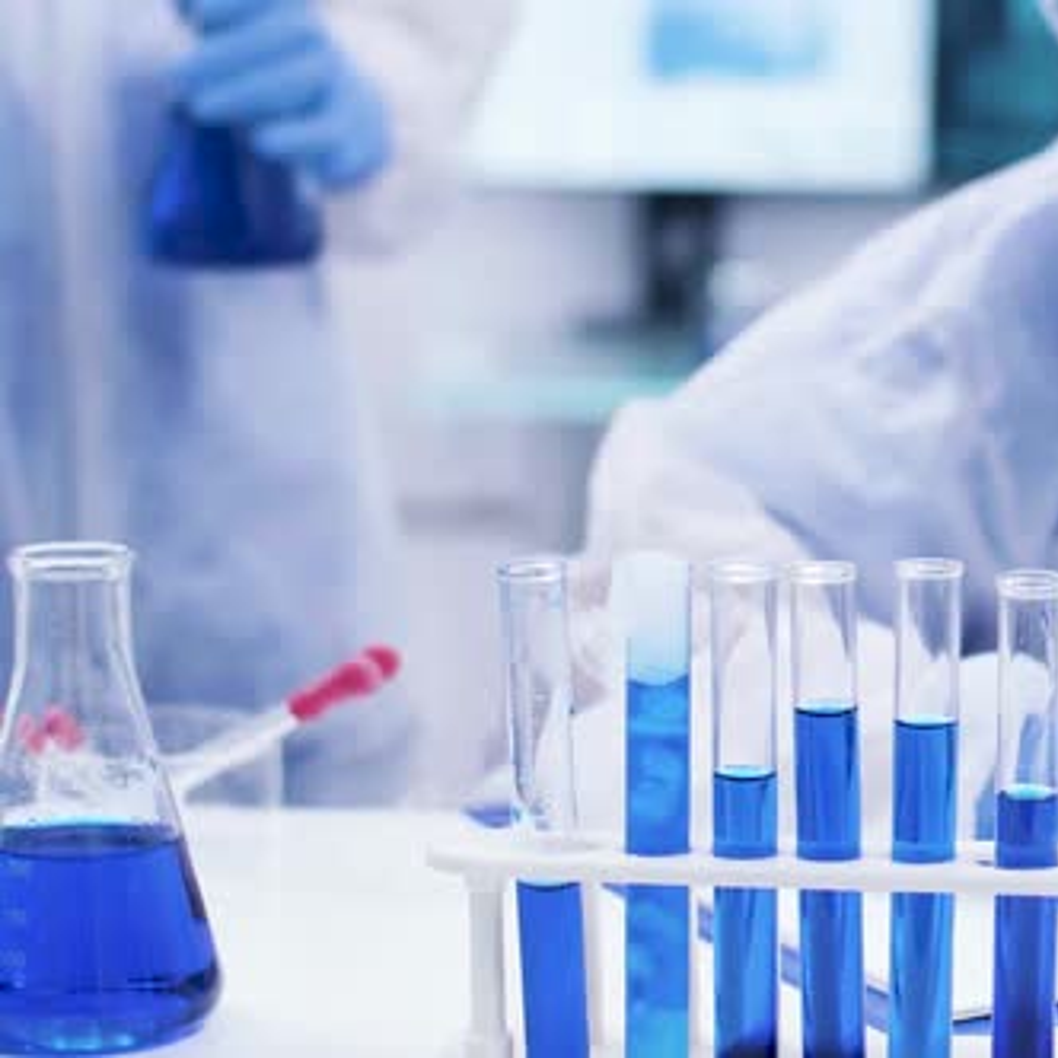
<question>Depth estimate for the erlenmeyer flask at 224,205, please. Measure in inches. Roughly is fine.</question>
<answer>74 inches</answer>
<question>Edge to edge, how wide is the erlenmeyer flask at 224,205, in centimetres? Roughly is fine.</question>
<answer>9 centimetres</answer>
